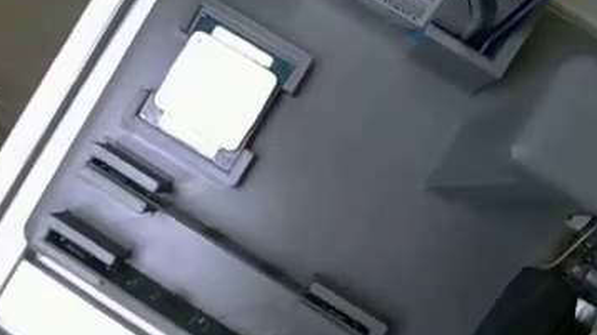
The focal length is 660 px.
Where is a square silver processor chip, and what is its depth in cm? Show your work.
Position in the image: (219, 85)
Endpoints: (184, 143), (246, 42)
Span in pixels = sqrt((246 - 184)^2 + (143 - 42)^2) = 119 px
Physical span: about 5.0 cm
Distance from the camera = focal length * physical span / span in pixels = 660 * 5.0 / 119 = 27.7 cm
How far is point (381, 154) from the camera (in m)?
0.28
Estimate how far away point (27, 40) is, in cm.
117.7
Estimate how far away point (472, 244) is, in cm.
27.9
